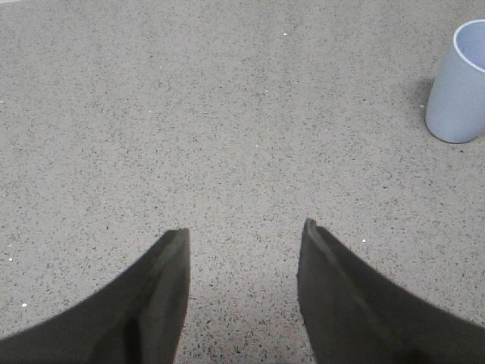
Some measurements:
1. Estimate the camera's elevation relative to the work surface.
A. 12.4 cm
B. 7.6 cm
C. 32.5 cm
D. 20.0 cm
C. 32.5 cm
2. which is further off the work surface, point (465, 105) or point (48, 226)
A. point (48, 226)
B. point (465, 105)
B. point (465, 105)
